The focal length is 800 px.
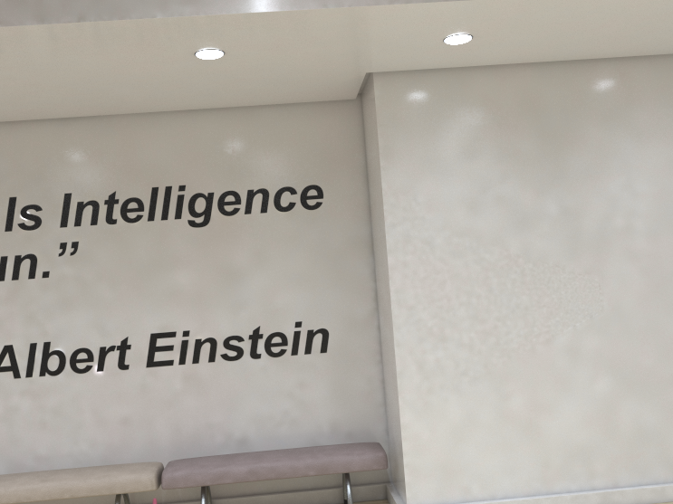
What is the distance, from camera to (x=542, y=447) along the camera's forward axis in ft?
20.5

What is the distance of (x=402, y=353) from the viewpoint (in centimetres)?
620

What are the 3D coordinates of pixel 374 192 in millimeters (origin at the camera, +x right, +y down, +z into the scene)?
(317, -496, 6720)

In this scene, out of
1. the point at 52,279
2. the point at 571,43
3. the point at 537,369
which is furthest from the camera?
the point at 52,279

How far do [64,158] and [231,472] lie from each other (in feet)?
9.93

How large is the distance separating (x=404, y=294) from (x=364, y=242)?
38.9 inches

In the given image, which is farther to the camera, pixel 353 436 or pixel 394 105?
pixel 353 436

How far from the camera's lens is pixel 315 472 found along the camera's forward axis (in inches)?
251

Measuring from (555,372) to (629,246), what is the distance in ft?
3.79

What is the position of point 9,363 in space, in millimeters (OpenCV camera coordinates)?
(-2796, 953, 6809)

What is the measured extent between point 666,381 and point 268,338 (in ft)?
10.7

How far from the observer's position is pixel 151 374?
22.6 ft

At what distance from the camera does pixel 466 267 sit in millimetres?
6265

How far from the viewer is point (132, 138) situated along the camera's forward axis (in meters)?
6.97

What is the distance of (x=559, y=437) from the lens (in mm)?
6252

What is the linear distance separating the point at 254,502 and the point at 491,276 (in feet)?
9.19

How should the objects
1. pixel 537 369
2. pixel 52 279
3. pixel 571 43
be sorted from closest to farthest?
pixel 571 43 < pixel 537 369 < pixel 52 279

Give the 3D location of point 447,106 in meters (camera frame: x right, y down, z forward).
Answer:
(0.86, -1.13, 6.31)

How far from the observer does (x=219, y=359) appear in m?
6.93

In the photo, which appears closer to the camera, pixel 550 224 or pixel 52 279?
pixel 550 224

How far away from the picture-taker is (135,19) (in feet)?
15.2

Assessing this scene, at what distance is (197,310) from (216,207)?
91 centimetres

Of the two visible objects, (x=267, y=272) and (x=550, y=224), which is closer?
(x=550, y=224)
